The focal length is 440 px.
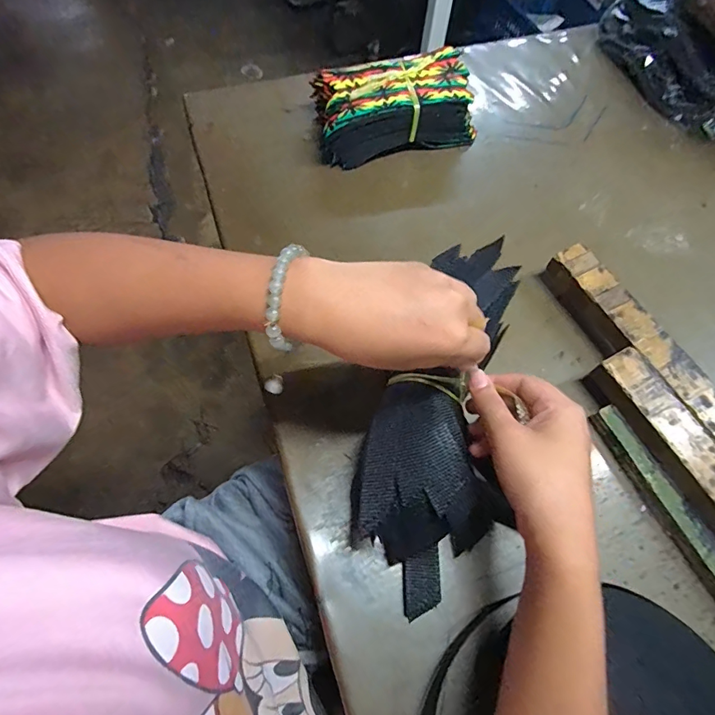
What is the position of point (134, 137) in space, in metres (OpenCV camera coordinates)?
(-0.855, -0.846, 1.673)

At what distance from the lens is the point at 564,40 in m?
0.67

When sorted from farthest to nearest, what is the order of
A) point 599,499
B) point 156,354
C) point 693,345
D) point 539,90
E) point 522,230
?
point 156,354 → point 539,90 → point 522,230 → point 693,345 → point 599,499

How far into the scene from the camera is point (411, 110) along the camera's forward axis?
51.0 centimetres

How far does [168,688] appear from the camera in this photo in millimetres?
212

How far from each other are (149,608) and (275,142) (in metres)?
0.52

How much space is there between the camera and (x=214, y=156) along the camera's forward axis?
54.5 centimetres

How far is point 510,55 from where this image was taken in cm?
64.1

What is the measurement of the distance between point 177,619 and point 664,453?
378 millimetres

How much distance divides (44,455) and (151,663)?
0.15 metres

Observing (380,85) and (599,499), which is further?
(380,85)

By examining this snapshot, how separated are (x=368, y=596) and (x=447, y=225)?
1.252 feet

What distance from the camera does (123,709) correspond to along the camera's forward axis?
7.35 inches

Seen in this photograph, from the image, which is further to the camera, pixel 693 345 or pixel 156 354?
pixel 156 354

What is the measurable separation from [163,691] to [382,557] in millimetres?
176

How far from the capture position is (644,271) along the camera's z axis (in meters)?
0.48

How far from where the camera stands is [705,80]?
551mm

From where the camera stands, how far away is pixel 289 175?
1.731 feet

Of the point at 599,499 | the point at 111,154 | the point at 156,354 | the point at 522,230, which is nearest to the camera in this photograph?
the point at 599,499

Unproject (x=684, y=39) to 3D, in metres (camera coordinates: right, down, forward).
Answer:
(0.427, -0.414, 0.568)

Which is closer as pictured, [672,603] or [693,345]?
[672,603]

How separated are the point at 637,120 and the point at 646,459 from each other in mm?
508

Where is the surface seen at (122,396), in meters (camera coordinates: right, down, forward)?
(-0.685, 0.113, 1.267)
